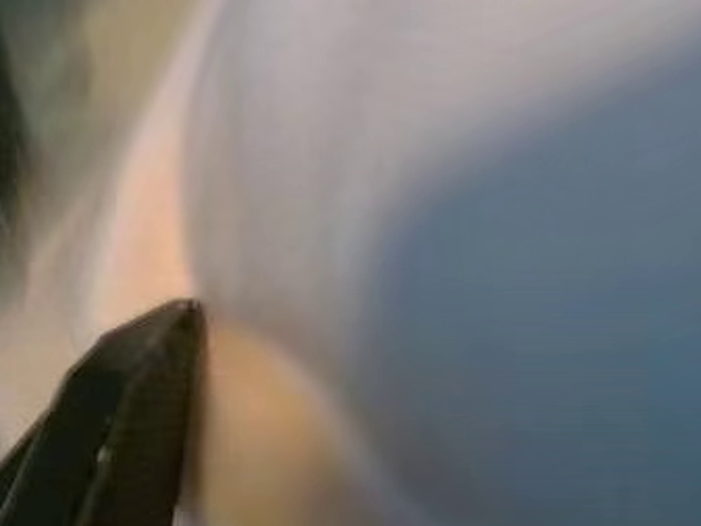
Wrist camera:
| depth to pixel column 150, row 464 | 8.8 cm. |
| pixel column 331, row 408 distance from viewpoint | 9.2 cm. |
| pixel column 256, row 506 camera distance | 9.6 cm. |
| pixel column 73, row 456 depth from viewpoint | 8.0 cm. |
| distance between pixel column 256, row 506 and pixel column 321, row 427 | 1.3 cm. |
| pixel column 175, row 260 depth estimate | 11.5 cm. |
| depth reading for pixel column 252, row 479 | 9.6 cm. |
